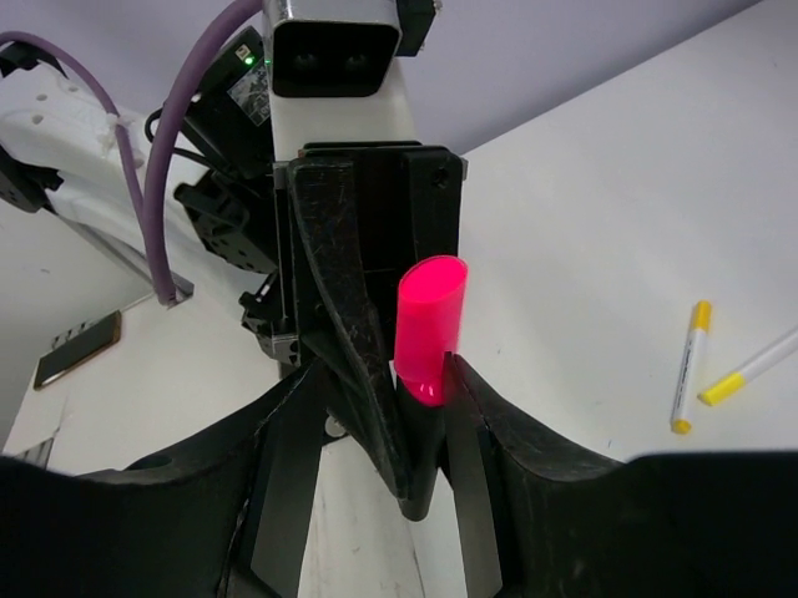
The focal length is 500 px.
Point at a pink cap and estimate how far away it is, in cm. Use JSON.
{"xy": [433, 285], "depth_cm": 13.5}
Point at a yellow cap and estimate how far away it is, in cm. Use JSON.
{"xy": [732, 383], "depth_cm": 37.6}
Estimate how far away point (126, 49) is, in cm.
53.3
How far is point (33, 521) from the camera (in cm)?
3.5
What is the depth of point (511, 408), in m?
0.100
